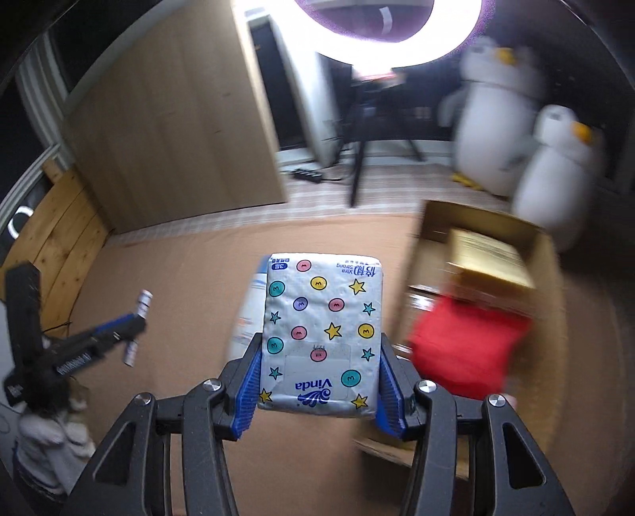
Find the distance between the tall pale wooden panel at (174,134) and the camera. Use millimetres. 357 mm
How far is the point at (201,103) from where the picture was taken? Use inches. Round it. 12 in
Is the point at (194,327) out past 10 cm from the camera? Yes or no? yes
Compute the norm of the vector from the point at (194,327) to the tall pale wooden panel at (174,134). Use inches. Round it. 14 in
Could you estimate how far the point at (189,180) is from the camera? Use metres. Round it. 0.43 m
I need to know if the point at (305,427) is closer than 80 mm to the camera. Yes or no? no
